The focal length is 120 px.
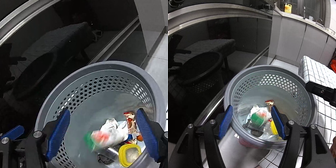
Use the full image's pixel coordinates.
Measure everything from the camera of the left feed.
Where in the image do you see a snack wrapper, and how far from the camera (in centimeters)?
(130, 123), 34.0 centimeters

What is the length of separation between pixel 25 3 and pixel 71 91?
0.274 metres

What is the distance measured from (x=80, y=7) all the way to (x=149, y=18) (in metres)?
0.568

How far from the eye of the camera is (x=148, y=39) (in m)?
0.685

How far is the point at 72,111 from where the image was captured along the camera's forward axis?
0.343 meters

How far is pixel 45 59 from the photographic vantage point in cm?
33.4

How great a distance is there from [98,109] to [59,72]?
16.7cm

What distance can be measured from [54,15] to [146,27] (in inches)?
23.98

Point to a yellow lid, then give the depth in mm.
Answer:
(129, 157), 274 mm

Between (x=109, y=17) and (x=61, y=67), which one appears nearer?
(x=61, y=67)

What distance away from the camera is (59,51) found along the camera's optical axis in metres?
0.352

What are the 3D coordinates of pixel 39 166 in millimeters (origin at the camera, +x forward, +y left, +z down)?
(51, 26, 45)

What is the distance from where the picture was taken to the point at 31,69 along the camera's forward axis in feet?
1.045

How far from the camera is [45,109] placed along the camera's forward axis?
0.280m

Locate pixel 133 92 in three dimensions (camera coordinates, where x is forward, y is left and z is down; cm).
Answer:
(26.4, -11.7, 2.0)

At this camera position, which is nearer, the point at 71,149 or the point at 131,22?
the point at 71,149

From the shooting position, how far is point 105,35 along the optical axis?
0.440m

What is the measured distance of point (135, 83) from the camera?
233 mm

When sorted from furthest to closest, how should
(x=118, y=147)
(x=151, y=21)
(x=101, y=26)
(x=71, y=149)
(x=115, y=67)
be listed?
(x=151, y=21)
(x=101, y=26)
(x=118, y=147)
(x=71, y=149)
(x=115, y=67)
